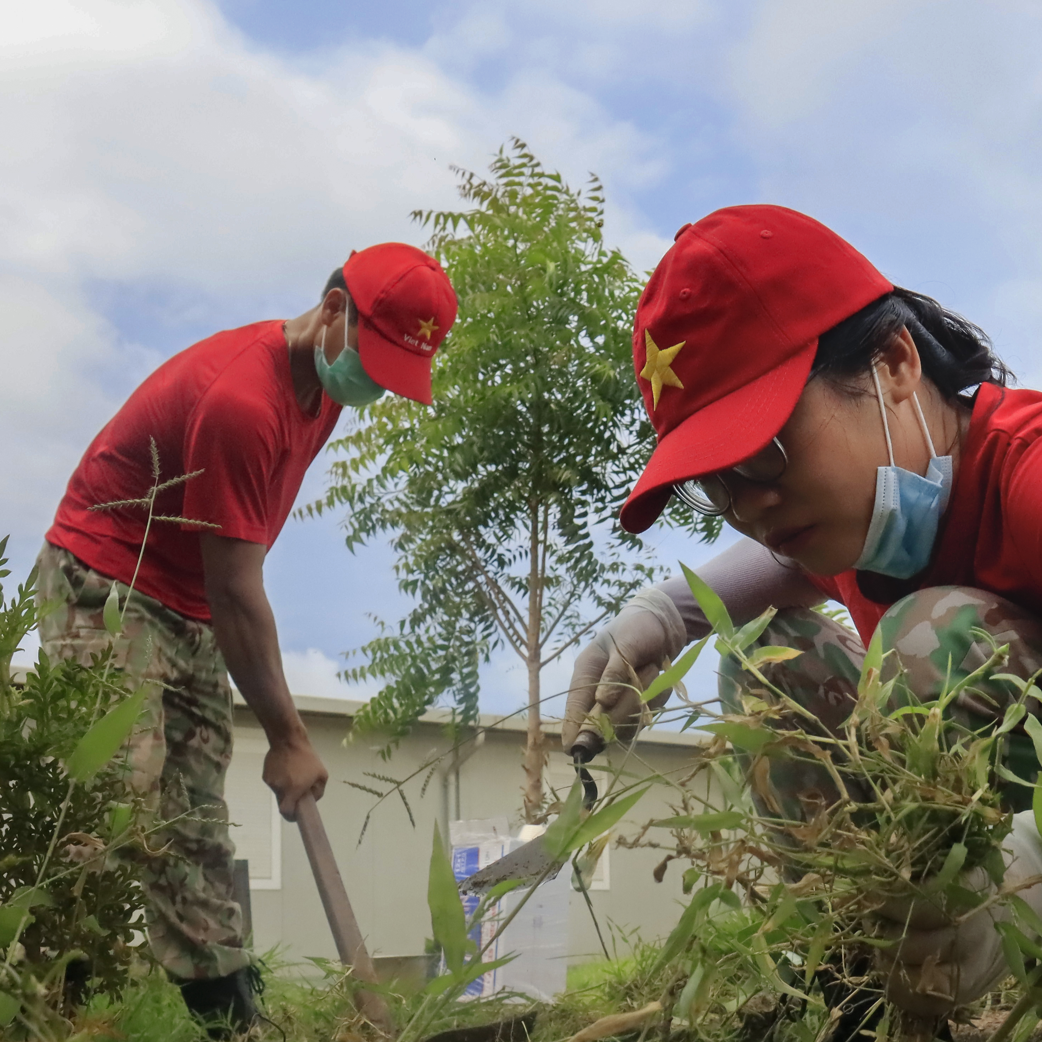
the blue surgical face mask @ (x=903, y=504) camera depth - 1370 millimetres
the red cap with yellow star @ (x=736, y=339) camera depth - 1402 millimetres
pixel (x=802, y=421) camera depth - 1376 millimetres
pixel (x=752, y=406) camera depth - 1365 millimetres
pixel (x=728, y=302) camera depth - 1403 millimetres
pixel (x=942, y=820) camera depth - 896 millimetres
